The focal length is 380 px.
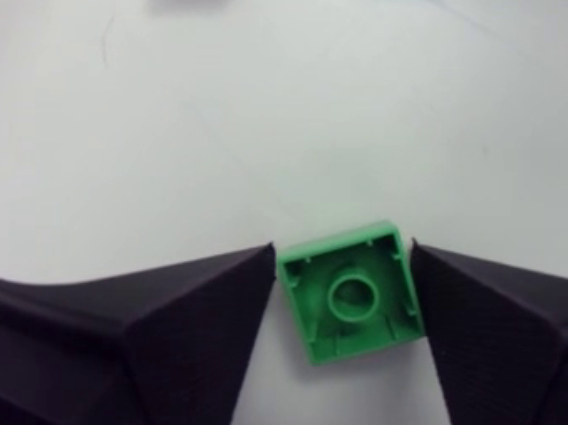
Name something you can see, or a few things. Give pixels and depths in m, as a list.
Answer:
- green brick (352, 302): 0.106 m
- tabletop (325, 101): 0.112 m

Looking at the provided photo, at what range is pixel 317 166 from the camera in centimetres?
11.4

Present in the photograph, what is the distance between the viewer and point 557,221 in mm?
104

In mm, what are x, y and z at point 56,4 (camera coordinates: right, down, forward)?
(-104, -84, 126)

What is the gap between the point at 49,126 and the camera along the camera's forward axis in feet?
0.424

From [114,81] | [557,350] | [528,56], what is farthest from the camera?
[114,81]

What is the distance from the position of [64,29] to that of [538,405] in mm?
186

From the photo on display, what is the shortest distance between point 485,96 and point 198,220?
0.330 feet

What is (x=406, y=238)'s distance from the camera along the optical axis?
11.2 cm

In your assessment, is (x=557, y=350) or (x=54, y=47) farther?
(x=54, y=47)

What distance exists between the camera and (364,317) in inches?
3.88

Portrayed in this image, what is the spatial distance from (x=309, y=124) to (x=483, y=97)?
2.24 inches

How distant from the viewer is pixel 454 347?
0.075 metres

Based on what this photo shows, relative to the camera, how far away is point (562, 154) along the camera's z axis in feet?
0.332

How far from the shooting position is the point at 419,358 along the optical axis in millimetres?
115

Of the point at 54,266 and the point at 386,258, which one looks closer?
the point at 386,258

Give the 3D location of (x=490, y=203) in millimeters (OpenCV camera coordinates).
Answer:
(64, -1, 107)

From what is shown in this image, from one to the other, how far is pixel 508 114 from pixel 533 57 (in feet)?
0.079
